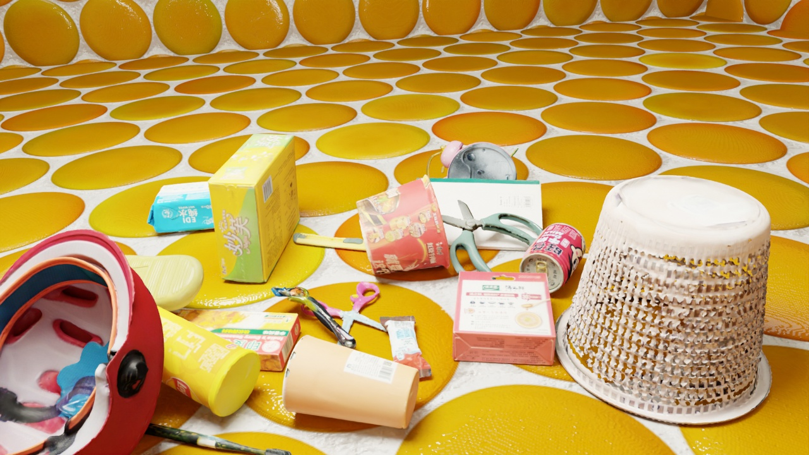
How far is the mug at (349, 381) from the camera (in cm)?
58.3
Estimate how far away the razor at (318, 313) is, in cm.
71.1
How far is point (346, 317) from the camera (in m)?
0.734
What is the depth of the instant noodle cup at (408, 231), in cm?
82.1
